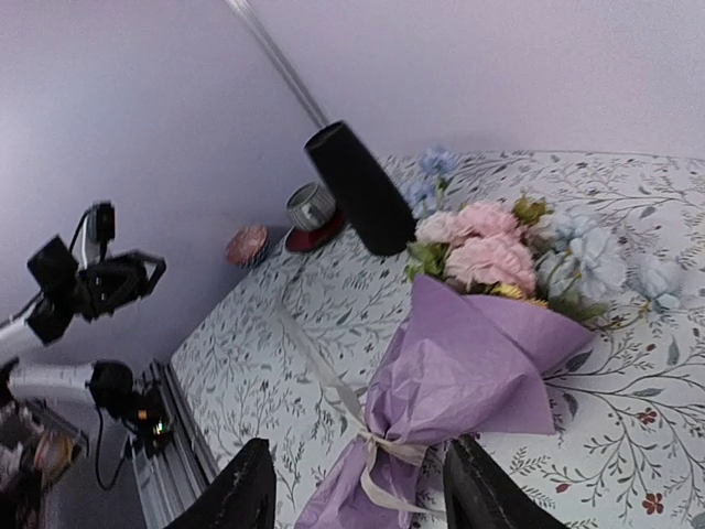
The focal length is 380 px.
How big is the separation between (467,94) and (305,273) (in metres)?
0.444

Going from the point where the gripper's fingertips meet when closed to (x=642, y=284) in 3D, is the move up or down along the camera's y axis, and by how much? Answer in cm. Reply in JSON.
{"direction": "up", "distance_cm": 2.9}

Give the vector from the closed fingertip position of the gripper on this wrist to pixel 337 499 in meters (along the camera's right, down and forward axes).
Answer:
(-0.016, 0.146, 0.177)

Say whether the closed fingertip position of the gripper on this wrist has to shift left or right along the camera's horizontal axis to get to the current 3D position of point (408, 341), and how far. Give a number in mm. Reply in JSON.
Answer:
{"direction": "right", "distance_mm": 43}

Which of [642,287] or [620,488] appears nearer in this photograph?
[620,488]

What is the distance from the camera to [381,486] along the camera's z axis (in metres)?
0.276

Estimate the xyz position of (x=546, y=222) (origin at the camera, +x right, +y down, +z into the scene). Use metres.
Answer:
(0.206, -0.043, 0.365)

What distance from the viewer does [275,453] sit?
422mm

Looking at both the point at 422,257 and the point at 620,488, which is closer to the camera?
the point at 620,488

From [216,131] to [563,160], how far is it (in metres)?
0.735

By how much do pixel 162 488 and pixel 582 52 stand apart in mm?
892

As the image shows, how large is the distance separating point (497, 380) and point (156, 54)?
0.898 m

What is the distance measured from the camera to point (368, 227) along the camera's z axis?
0.566 meters

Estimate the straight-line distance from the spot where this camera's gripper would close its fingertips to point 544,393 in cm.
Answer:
21.8

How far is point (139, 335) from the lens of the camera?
0.785m

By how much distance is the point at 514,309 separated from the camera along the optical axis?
10.67 inches

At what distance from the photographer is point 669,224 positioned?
33.3 centimetres

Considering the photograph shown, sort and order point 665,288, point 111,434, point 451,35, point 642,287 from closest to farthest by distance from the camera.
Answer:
point 665,288, point 642,287, point 451,35, point 111,434

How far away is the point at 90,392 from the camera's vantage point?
50.6 cm

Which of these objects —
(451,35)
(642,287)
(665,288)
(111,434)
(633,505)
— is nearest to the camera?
(633,505)

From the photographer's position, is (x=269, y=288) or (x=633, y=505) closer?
(x=633, y=505)

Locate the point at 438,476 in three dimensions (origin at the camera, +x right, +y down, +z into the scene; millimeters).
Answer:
(78, 199, 303)

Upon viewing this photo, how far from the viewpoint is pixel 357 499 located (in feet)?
0.898

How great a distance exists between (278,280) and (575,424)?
23.67 inches

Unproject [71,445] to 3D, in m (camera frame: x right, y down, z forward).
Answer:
(-0.715, 0.463, 0.678)

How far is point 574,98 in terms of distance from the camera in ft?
1.492

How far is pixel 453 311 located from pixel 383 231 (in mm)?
280
